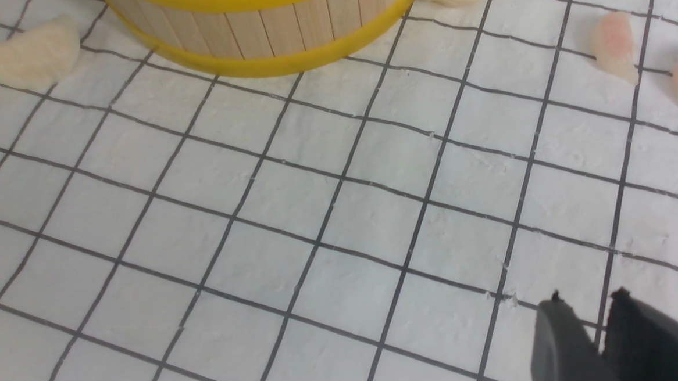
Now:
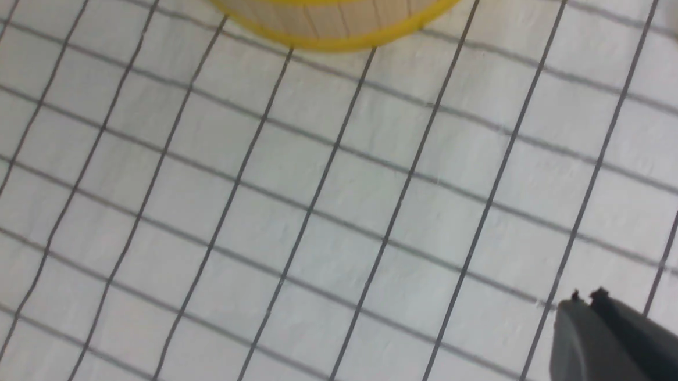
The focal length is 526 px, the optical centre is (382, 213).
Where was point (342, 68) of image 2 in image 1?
[269, 90]
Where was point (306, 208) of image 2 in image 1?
[229, 217]
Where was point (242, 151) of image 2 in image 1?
[162, 166]
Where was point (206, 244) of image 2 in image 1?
[113, 260]
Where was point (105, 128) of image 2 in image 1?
[12, 152]
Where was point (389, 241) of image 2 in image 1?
[321, 243]
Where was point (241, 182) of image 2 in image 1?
[157, 195]
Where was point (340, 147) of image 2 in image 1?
[267, 157]
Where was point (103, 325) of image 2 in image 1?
out of view
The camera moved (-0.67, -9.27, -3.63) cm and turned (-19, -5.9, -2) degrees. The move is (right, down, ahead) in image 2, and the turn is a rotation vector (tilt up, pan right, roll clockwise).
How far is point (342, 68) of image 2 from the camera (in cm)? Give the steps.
Match in image 1: (269, 90)
Lens distortion: small
Without the rotation = (269, 90) rotated by (19, 5.9, 2) degrees = (321, -117)
Parallax in y = -117 − 68 = -185 px
Pixels from centre = -117 − 213 = -330 px
Depth = (focal length × move down − pixels from centre × move ahead) / parallax = (526 × (-9.27) − (-330) × (-3.63)) / (-185) = (-4876.02 − 1197.9) / (-185) = -6073.92 / (-185) = 32.8 cm
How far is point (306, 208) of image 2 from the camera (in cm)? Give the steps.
Match in image 1: (229, 217)
Lens distortion: small
Without the rotation = (229, 217) rotated by (19, 5.9, 2) degrees = (283, 34)
Parallax in y = 34 − 208 = -174 px
Pixels from centre = 34 − 213 = -179 px
Depth = (focal length × move down − pixels from centre × move ahead) / parallax = (526 × (-9.27) − (-179) × (-3.63)) / (-174) = (-4876.02 − 649.77) / (-174) = -5525.79 / (-174) = 31.8 cm
